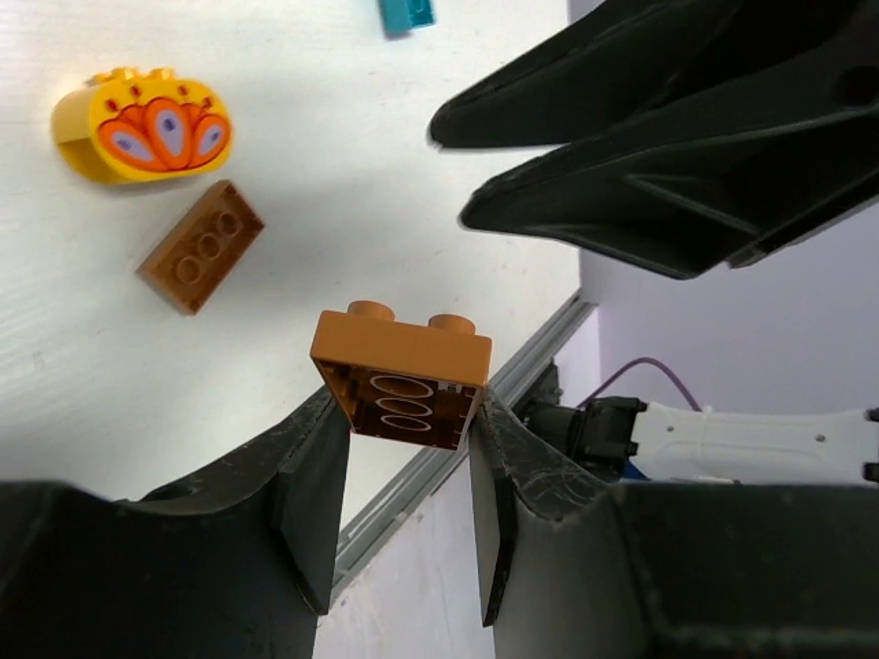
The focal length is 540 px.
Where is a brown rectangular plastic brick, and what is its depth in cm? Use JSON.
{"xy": [202, 247], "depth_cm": 26.3}
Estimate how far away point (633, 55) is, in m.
0.135
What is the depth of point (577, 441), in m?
0.578
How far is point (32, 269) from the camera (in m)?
0.210
